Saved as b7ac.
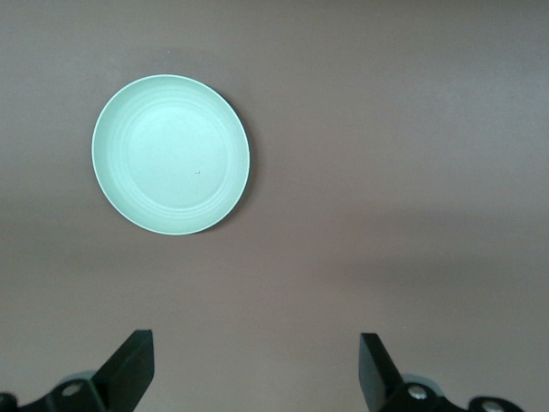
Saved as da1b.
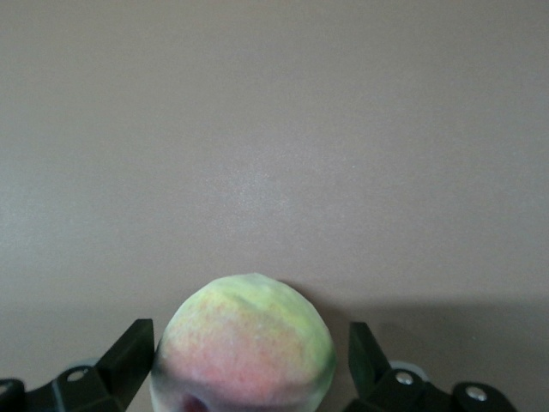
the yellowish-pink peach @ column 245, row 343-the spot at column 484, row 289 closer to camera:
the yellowish-pink peach @ column 245, row 343
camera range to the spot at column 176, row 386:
4.8 in
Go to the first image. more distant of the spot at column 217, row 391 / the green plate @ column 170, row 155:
the spot at column 217, row 391
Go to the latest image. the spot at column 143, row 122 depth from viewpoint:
8.6 in
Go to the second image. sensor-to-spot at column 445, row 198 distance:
6.6 in
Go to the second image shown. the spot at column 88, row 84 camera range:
9.2 in
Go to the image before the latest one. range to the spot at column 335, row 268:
21.4 in
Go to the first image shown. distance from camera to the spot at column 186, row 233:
20.7 in
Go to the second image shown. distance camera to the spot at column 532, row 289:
6.0 in
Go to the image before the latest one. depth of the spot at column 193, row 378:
23.5 in
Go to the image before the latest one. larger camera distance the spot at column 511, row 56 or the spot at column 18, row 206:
the spot at column 18, row 206
